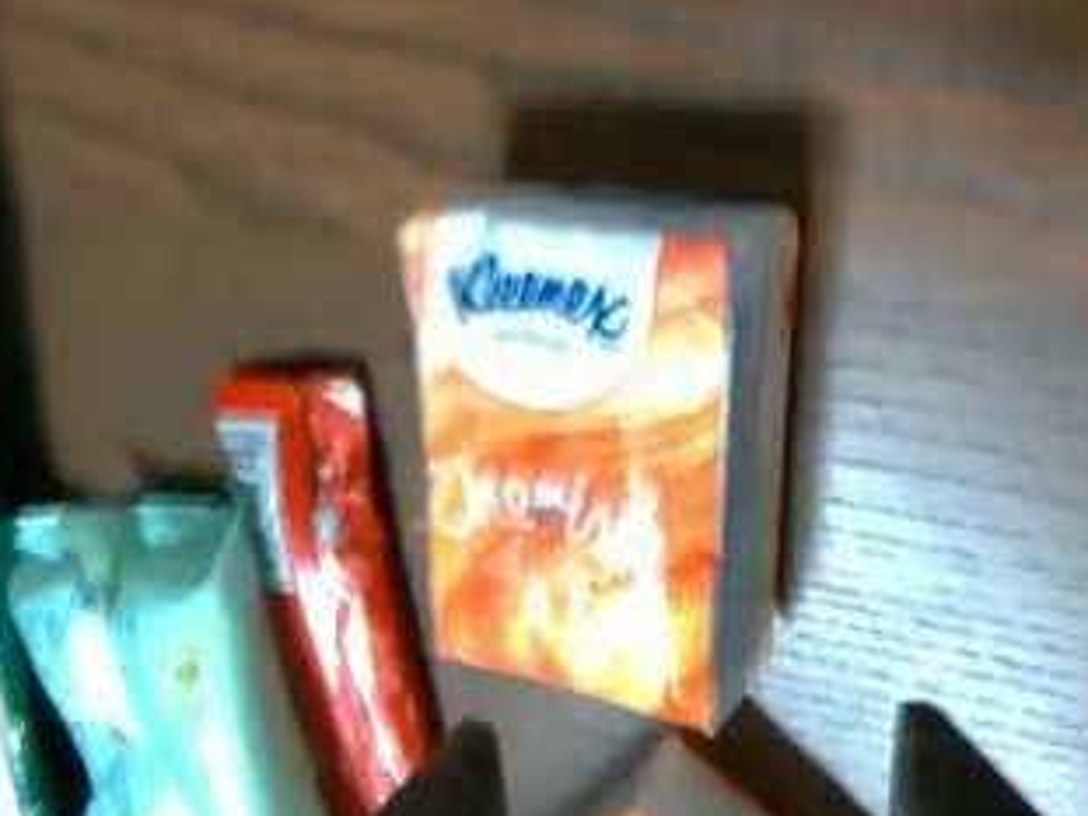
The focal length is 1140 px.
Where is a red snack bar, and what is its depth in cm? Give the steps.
Pixel: (292, 415)
Edges: (275, 609), (398, 582)
Span in the image = sqrt((398 - 275)^2 + (609 - 582)^2) = 126 px
Physical span: about 2.5 cm
Depth = focal length * physical span / span in the image = 1140 * 2.5 / 126 = 22.6 cm
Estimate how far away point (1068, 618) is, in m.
0.171
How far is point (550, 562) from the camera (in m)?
0.166
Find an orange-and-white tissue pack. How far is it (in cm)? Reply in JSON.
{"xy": [603, 323], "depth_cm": 15.1}
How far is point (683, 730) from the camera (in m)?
0.204
